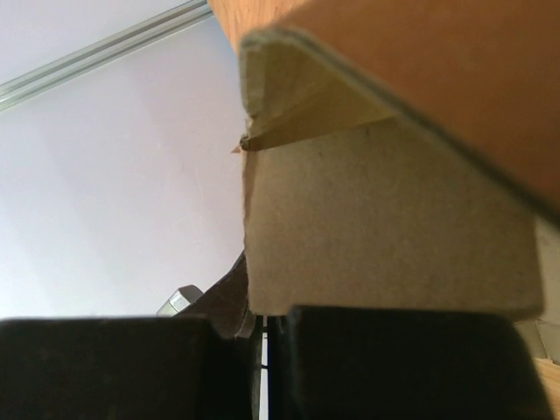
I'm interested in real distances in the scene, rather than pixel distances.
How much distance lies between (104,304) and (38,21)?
508 millimetres

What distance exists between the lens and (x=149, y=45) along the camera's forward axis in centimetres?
74.8

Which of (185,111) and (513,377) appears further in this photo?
(185,111)

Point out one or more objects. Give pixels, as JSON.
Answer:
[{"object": "box", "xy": [388, 218]}]

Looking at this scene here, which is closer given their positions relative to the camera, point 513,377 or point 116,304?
point 513,377

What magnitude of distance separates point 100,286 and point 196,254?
0.19 meters

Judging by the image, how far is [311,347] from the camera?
3.3cm

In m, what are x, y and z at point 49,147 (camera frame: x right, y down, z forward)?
(-0.453, -0.123, 0.715)

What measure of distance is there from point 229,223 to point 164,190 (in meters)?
0.14

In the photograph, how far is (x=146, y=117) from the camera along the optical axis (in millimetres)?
734

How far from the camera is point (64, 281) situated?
2.274 ft

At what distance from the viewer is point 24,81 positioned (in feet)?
2.31

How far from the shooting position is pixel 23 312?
26.84 inches

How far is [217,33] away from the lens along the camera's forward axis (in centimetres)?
76.0

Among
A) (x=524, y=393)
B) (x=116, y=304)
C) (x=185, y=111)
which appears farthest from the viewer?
(x=185, y=111)

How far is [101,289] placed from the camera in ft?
2.29

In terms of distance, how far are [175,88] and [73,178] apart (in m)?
0.27

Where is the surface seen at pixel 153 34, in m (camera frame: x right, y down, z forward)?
(-0.255, -0.353, 0.740)
